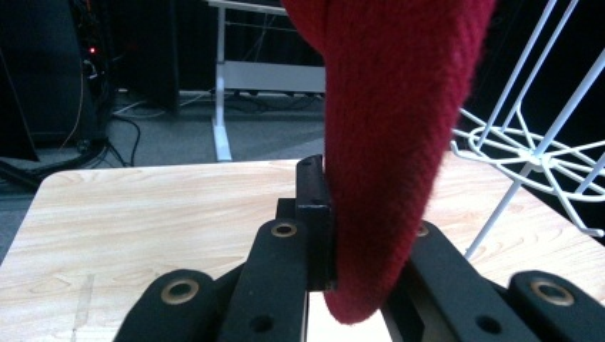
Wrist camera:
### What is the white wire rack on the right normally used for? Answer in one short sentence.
It is normally used for holding or hanging things.

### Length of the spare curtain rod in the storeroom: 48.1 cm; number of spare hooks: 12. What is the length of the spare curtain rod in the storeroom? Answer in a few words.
48.1 cm

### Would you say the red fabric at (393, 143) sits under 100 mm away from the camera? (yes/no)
Yes.

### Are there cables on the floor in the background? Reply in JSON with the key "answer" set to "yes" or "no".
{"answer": "yes"}

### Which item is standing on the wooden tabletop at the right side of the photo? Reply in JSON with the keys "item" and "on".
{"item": "white wire rack", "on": "wooden tabletop"}

